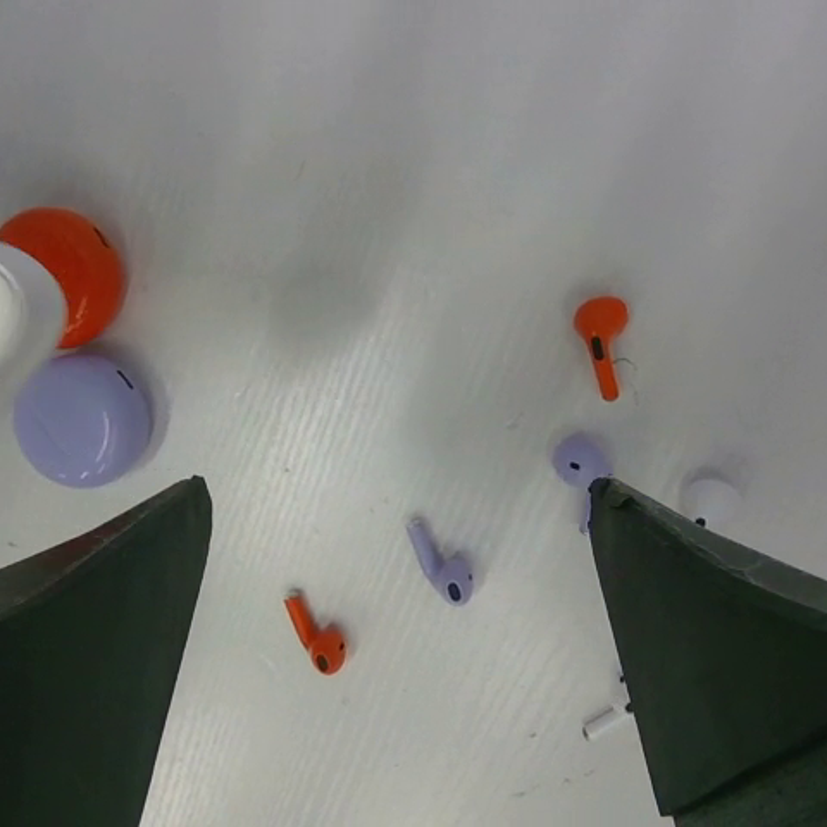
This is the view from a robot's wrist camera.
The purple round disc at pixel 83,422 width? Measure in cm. 4.9
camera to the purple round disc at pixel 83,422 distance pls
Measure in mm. 233
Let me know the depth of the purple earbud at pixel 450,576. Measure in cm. 22.5
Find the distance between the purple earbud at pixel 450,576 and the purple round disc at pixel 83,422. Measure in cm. 13.7
